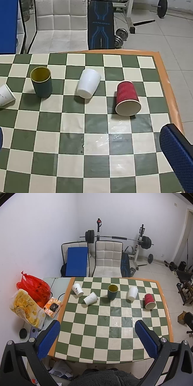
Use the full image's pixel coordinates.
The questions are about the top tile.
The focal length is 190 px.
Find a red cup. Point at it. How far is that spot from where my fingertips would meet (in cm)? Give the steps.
Where the fingertips would meet: at (82, 122), depth: about 12.9 cm
Red cup: at (127, 98), depth: about 60.8 cm
Ahead = object depth - fingertip depth = 60.8 - 12.9 = 47.9 cm
Right of the fingertips: about 15.2 cm
Down from the fingertips: about 5.4 cm
Total distance = sqrt(ahead^2 + right^2 + down^2) = sqrt(47.9^2 + 15.2^2 + 5.4^2) = 50.5 cm
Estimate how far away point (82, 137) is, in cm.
59.8
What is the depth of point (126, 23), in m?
2.327
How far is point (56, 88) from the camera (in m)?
0.728
